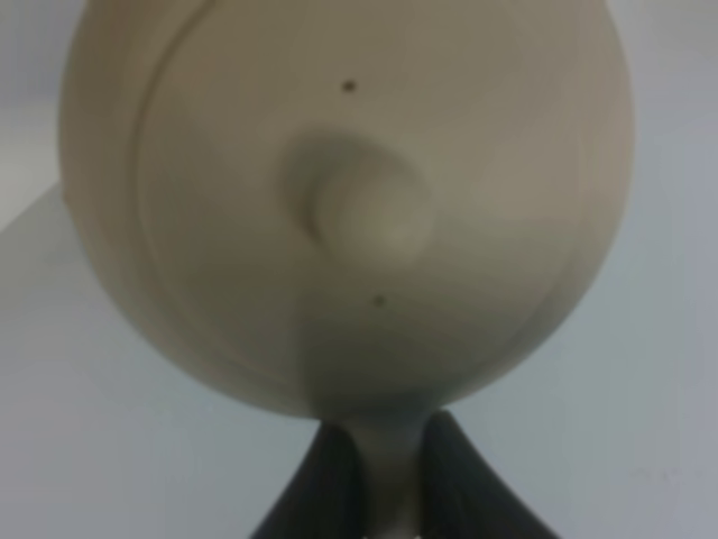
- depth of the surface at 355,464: 99 millimeters.
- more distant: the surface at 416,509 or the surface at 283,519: The surface at 416,509.
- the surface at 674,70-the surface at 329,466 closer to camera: The surface at 329,466.
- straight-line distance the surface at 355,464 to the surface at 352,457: 1 millimeter.
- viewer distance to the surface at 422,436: 107 millimeters.
